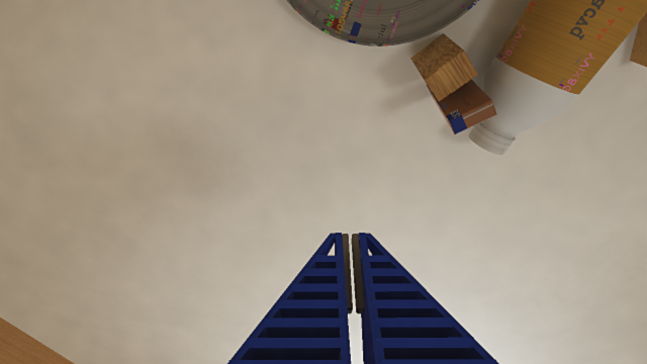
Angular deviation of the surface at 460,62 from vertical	89 degrees
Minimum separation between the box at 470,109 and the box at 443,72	6 millimeters
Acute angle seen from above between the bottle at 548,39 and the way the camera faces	14 degrees
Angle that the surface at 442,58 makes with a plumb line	0 degrees
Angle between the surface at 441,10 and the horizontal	27 degrees
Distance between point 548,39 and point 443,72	60 millimeters
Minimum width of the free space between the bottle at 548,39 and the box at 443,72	18 millimeters
